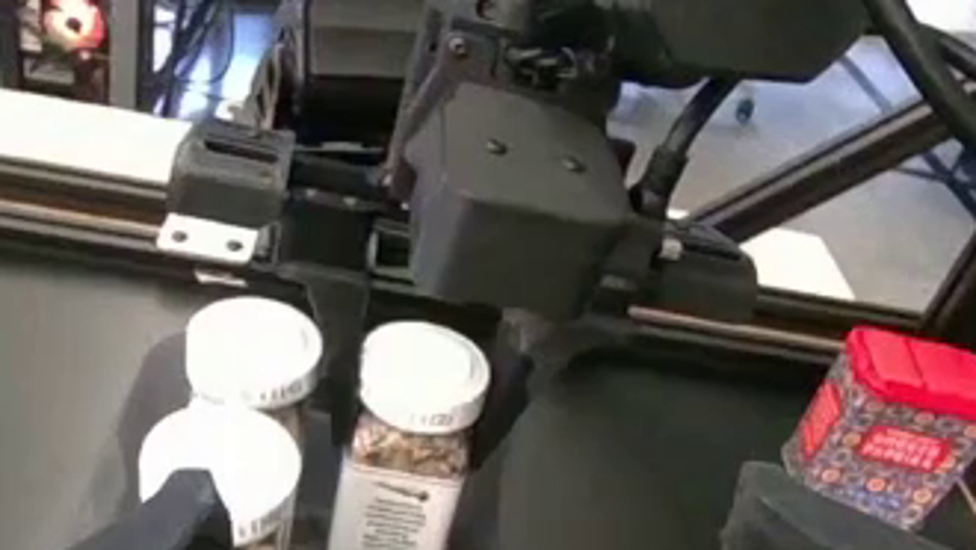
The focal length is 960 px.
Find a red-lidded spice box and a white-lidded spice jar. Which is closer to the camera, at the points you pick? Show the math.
Red-lidded spice box: pixel (906, 406), depth ≈ 42.1 cm
White-lidded spice jar: pixel (421, 362), depth ≈ 32.3 cm
Compare the depths: 32.3 < 42.1
Closer to the camera: white-lidded spice jar
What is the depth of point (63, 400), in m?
0.437
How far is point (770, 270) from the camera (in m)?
0.624
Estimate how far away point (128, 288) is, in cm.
50.8
